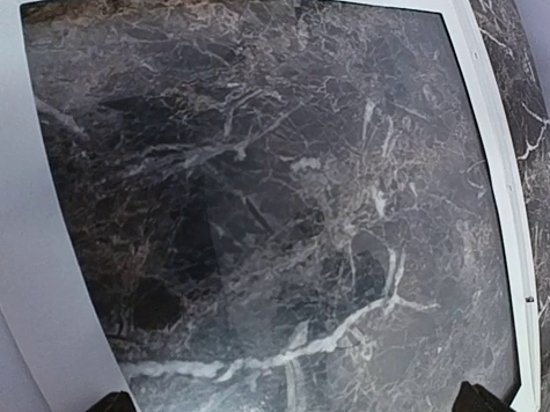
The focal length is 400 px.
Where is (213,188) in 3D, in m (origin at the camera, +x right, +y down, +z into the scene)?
(-0.021, -0.006, 0.133)

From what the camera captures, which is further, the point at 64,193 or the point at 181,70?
the point at 181,70

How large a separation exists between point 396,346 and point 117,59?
17.6 centimetres

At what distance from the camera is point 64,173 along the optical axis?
0.341 ft

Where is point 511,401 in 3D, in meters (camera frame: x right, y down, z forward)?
(0.196, 0.163, 0.264)

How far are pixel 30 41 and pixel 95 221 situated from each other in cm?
6.0

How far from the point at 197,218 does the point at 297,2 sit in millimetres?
109

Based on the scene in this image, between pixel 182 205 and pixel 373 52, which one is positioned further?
pixel 373 52

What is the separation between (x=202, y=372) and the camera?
0.124m

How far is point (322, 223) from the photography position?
0.529 feet

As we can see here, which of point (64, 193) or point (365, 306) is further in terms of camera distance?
point (365, 306)

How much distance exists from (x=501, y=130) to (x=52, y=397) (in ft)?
1.020

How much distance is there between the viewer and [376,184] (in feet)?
0.604

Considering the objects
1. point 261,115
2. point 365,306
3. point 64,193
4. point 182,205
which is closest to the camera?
point 64,193

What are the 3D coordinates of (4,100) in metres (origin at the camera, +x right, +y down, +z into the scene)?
(-0.078, -0.030, 0.093)

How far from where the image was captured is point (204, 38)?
0.444ft

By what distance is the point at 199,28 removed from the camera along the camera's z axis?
0.135 metres

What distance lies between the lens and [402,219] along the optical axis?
194 millimetres

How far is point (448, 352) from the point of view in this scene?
0.702 ft

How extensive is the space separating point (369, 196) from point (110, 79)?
0.399 ft

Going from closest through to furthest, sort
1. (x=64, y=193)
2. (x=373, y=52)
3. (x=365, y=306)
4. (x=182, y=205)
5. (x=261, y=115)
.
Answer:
(x=64, y=193)
(x=182, y=205)
(x=261, y=115)
(x=365, y=306)
(x=373, y=52)

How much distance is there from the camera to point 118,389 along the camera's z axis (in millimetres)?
105

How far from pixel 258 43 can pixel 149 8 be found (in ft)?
0.152
